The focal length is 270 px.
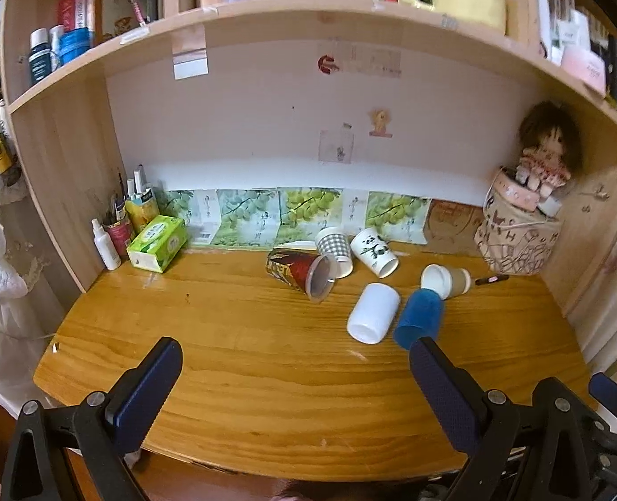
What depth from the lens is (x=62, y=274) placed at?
430 millimetres

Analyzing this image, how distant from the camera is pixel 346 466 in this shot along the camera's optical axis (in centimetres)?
26.0

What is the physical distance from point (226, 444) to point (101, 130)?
0.691 metres

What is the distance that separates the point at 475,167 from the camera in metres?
0.538

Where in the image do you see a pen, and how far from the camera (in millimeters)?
(492, 280), 510 millimeters

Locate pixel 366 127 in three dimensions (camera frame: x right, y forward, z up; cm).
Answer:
(12.2, 51.8, 25.3)

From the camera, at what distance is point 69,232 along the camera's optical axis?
16.17 inches

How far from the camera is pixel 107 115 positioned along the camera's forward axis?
47.5 cm

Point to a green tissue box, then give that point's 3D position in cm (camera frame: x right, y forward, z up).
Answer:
(158, 244), at (-30.9, 50.5, 1.5)

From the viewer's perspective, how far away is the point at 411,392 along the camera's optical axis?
34.0cm

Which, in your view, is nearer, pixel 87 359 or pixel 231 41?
pixel 87 359

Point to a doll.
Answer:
(550, 149)

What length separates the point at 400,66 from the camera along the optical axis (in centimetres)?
42.6

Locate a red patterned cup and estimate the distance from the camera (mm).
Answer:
[299,271], 449 mm

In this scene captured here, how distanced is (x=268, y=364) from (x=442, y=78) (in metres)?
0.621

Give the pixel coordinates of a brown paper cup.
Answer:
[446,280]

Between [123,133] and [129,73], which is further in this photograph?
[123,133]

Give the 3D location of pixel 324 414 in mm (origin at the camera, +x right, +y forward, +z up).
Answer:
(24, 320, -218)

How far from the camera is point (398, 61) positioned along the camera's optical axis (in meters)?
0.422

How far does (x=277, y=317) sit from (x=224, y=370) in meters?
0.129

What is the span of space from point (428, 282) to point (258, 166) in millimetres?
430

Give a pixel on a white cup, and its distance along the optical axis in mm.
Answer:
(373, 313), 397 mm

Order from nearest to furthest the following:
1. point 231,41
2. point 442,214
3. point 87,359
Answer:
point 87,359 → point 231,41 → point 442,214
